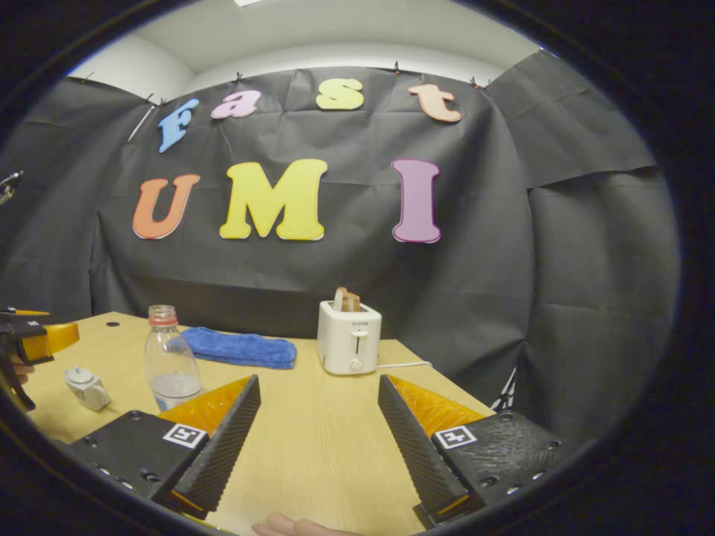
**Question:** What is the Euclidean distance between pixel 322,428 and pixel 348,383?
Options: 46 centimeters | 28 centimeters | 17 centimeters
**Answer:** 17 centimeters

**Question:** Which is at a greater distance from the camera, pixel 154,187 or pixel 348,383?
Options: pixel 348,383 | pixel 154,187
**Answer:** pixel 154,187

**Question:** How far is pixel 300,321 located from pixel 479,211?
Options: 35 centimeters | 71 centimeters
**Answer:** 71 centimeters

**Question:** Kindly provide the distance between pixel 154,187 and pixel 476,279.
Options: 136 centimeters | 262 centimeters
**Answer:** 136 centimeters

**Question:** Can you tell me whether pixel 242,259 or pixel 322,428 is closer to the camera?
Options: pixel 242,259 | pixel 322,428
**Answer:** pixel 322,428

